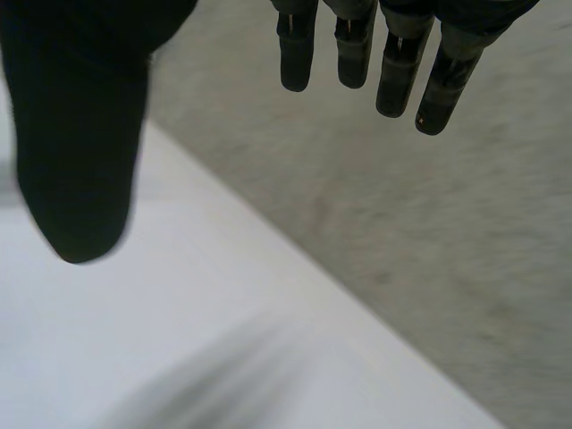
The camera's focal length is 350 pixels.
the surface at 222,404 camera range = 13.7in
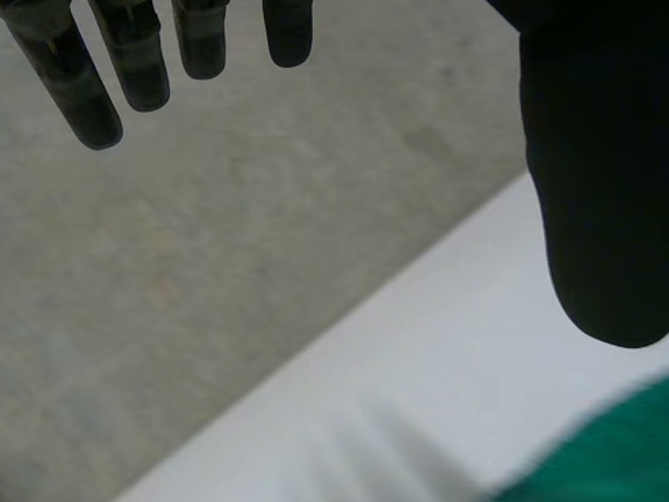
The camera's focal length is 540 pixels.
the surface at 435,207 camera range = 24.7in
